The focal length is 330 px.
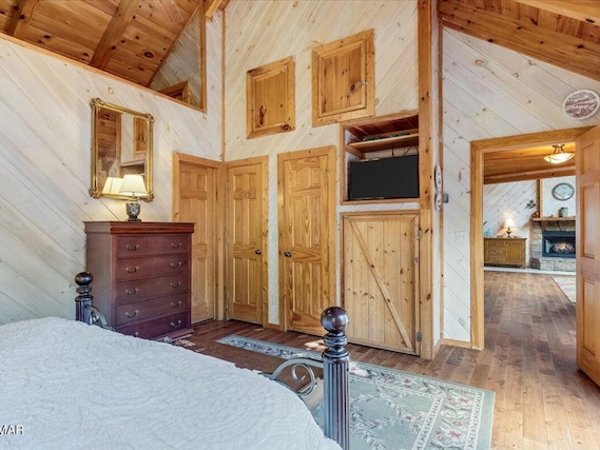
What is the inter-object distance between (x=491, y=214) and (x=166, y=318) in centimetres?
1037

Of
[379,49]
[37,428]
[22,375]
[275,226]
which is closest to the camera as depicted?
[37,428]

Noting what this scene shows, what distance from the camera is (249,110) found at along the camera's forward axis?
4.53 meters

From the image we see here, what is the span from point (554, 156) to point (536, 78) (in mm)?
2490

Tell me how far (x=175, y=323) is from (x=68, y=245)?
4.11ft

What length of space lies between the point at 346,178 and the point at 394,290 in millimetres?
1354

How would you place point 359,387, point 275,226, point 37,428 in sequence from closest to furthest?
point 37,428 → point 359,387 → point 275,226

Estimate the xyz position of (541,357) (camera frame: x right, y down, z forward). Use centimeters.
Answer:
(234, 128, 310)

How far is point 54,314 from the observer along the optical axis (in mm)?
3078

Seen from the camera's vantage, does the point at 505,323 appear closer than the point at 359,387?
No

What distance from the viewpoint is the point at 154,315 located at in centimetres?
332

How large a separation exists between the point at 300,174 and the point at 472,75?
7.15 feet

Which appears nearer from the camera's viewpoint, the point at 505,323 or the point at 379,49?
the point at 379,49

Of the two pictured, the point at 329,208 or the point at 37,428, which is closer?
the point at 37,428

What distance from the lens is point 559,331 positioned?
152 inches

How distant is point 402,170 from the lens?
342 centimetres

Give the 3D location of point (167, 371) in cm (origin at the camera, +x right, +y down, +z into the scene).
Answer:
(-41, 45, 104)

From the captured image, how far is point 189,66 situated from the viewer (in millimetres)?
4597

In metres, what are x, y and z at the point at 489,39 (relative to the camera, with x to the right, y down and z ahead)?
(1.98, -1.93, 3.37)

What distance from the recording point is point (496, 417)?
215cm

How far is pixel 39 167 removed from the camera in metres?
3.01

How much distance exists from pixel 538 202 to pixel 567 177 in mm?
1021

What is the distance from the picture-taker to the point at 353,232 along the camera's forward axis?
12.0ft
